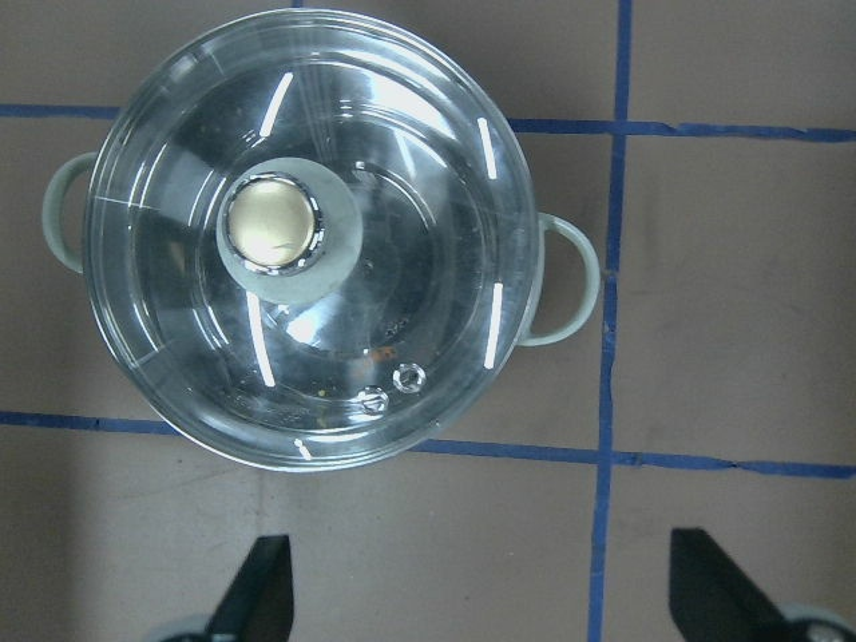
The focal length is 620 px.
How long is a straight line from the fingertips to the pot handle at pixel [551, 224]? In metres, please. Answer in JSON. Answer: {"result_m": 0.22}
